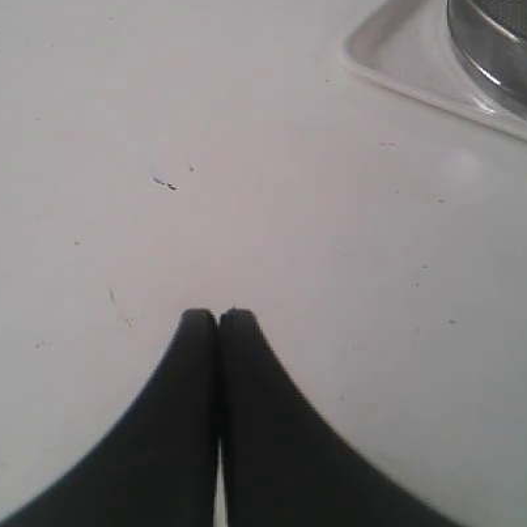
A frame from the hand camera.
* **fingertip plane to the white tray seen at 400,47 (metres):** 0.295
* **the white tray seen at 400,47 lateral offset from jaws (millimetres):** 115 to the right
